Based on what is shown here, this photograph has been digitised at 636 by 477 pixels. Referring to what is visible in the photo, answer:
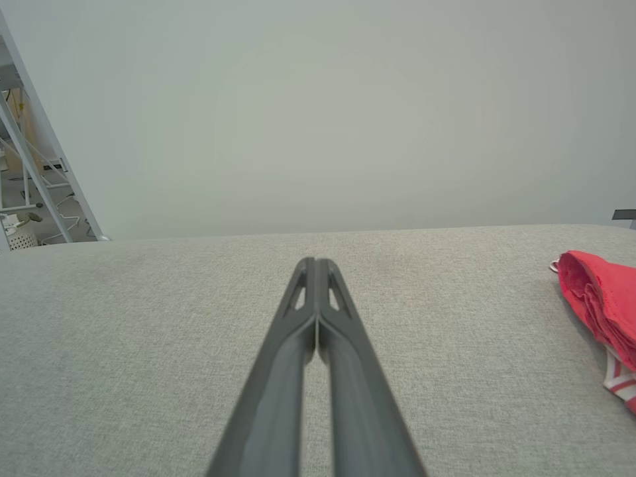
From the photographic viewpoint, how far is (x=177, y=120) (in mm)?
644

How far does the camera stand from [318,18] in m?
0.516

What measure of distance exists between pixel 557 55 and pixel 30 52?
0.982 metres

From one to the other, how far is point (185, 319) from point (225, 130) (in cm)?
43.7

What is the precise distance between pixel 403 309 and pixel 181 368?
0.652 ft

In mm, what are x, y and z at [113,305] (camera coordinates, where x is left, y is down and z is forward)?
(227, 75, 349)

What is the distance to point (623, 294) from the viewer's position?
0.810 feet

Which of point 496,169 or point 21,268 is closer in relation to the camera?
point 21,268

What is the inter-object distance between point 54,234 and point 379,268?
1840mm

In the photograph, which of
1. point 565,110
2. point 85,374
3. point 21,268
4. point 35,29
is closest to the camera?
point 85,374

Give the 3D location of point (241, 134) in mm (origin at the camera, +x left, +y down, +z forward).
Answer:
(151, -204, 634)

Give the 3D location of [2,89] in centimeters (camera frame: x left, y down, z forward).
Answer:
(129.6, -61.2, 122.4)

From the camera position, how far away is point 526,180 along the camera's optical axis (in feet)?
1.917

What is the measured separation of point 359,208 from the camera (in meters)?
0.664

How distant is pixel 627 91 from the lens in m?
0.494

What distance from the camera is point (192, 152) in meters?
0.672

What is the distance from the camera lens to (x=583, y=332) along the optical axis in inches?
10.28

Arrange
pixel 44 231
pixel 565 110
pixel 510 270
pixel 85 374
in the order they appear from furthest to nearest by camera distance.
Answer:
pixel 44 231 > pixel 565 110 > pixel 510 270 > pixel 85 374

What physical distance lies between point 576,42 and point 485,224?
31.3 centimetres

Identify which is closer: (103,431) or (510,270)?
(103,431)

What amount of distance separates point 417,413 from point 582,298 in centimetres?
17.9

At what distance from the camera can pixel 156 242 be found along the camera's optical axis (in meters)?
0.508

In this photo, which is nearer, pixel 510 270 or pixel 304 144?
pixel 510 270
